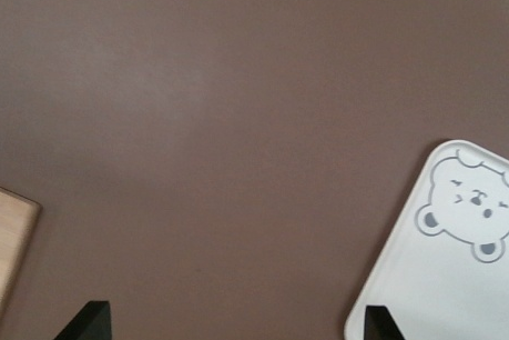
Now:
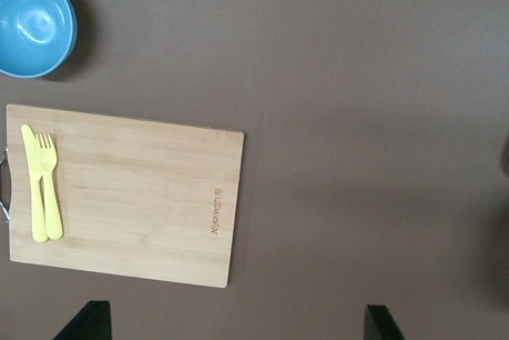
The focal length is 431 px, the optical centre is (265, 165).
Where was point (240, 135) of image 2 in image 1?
[28, 206]
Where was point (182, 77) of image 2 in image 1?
out of view
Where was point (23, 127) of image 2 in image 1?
out of view
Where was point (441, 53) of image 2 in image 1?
[284, 173]
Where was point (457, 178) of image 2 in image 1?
[278, 330]
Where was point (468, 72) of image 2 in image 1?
[312, 203]
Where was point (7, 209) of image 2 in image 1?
out of view
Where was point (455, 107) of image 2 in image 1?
[289, 240]
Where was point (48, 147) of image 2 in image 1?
out of view
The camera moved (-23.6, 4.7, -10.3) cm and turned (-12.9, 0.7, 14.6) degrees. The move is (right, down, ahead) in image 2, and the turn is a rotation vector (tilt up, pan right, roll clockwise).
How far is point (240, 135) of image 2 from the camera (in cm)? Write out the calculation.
Same point in image 1: (28, 206)
Lens distortion: small
Without the rotation = (28, 206) rotated by (12.9, -0.7, -14.6) degrees = (30, 169)
Shift in x = 30 - 240 = -210 px
Pixels from centre = 30 - 265 = -235 px
Depth = (focal length * move right - pixels from centre * move ahead) / shift = (431 * (-23.6) - (-235) * (-10.3)) / (-210) = (-10171.6 - 2420.5) / (-210) = -12592.1 / (-210) = 60.0 cm
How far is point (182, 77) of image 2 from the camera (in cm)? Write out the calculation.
Same point in image 1: out of view, so can't triangulate
Depth by eye: about 58.8 cm
